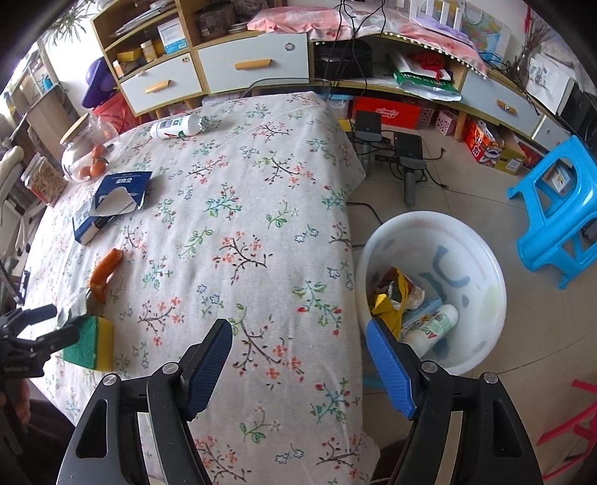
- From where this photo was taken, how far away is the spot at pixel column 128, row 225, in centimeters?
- ~25.1 centimeters
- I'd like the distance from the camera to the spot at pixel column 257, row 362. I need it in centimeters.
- ~17.6 centimeters
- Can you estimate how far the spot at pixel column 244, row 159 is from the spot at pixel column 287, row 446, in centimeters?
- ~32.2 centimeters
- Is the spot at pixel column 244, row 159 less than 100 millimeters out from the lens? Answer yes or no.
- no
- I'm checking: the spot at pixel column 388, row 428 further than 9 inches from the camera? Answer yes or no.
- yes
